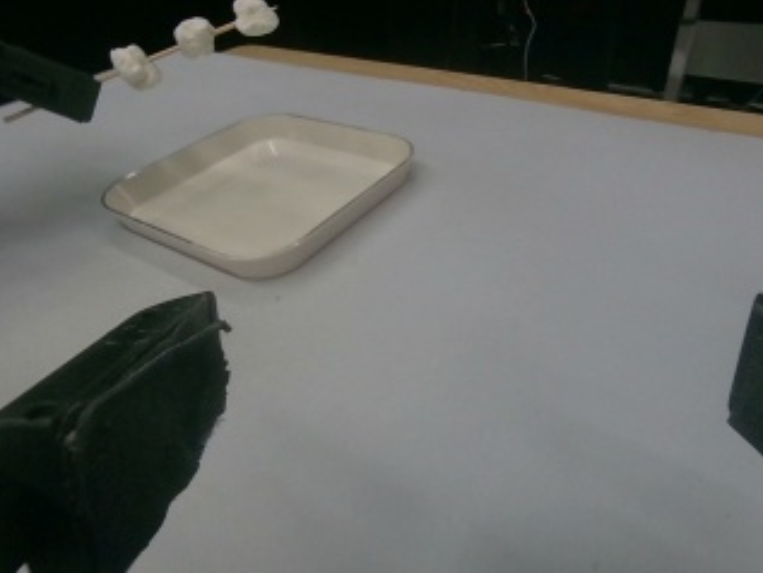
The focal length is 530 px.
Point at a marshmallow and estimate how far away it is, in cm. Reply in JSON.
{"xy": [140, 73], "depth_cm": 26.8}
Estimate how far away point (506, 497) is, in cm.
16.8
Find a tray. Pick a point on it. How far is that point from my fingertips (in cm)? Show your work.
Where the fingertips would meet: at (464, 314), depth ≈ 11.2 cm
Tray: at (258, 193), depth ≈ 33.3 cm
Ahead = object depth - fingertip depth = 33.3 - 11.2 = 22.1 cm
Right of the fingertips ≈ -11.3 cm
Down from the fingertips ≈ -6.4 cm
Total distance = sqrt(ahead^2 + right^2 + down^2) = sqrt(22.1^2 + (-11.3)^2 + (-6.4)^2) = 25.6 cm
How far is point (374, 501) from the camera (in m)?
0.17
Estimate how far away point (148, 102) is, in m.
0.49
